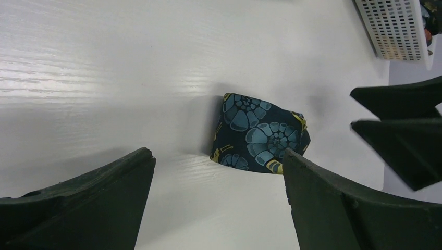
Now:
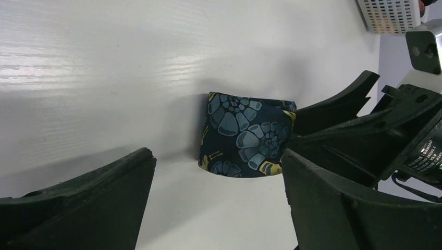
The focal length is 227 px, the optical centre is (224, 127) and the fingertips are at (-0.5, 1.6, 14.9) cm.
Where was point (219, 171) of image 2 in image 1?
[228, 163]
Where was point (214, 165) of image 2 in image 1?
[224, 158]
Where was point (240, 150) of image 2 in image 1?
[249, 144]
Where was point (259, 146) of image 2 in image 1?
[267, 144]
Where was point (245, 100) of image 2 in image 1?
[256, 100]
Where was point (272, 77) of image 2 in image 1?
[283, 88]
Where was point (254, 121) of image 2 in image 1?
[263, 119]
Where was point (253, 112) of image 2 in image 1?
[262, 111]
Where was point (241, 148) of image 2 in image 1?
[250, 143]
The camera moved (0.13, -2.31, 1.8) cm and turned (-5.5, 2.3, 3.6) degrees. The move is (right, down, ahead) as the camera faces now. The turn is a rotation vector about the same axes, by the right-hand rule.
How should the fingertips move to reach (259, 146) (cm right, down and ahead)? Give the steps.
Match in image 1: (267, 144)
Lens distortion: small
Without the rotation = (267, 144) rotated by (5.5, -2.3, -3.6) degrees = (258, 120)
Disparity in y = 120 - 146 = -26 px
Pixels from centre = 120 - 127 = -7 px
Depth = (focal length * move down - pixels from centre * move ahead) / disparity = (227 * (-2.31) - (-7) * 1.8) / (-26) = (-524.37 - (-12.6)) / (-26) = -511.77 / (-26) = 19.7 cm
Right of the camera = (x - centre x) * depth / focal length = (259 - 224) * 19.7 / 227 = 3.0 cm
Down from the camera = (y - centre y) * depth / focal length = (146 - 127) * 19.7 / 227 = 1.6 cm
From the fingertips = (right, down, depth) - fingertips = (3.0, 1.6, 19.7) - (-0.5, 1.6, 14.9) = (3.5, 0.0, 4.8) cm
Between the fingers? no
